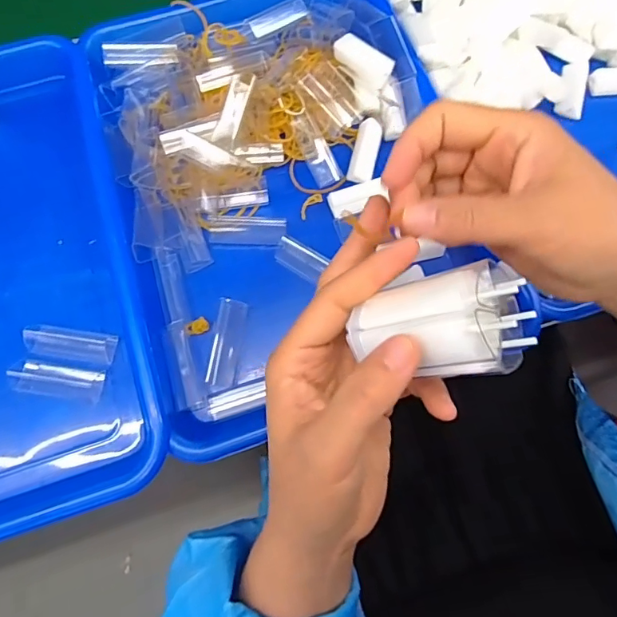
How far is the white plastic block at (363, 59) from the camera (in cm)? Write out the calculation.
Opposite edges: (333, 44), (389, 80)
Actual span ≈ 4.9 cm
Span in pixels = √((389 − 333)² + (80 − 44)²) = 67 px
Focal length ≈ 480 px
Depth = focal length × actual span ÷ span in pixels = 480 × 4.9 ÷ 67 = 35.1 cm
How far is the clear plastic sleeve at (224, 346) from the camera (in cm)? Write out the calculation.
Opposite edges: (233, 299), (217, 393)
Actual span ≈ 6.3 cm
Span in pixels = √((233 − 217)² + (393 − 299)²) = 95 px
Depth = focal length × actual span ÷ span in pixels = 480 × 6.3 ÷ 95 = 31.8 cm
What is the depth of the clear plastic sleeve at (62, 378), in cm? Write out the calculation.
Opposite edges: (6, 372), (104, 389)
Actual span ≈ 6.1 cm
Span in pixels = √((104 − 6)² + (389 − 372)²) = 99 px
Depth = focal length × actual span ÷ span in pixels = 480 × 6.1 ÷ 99 = 29.6 cm
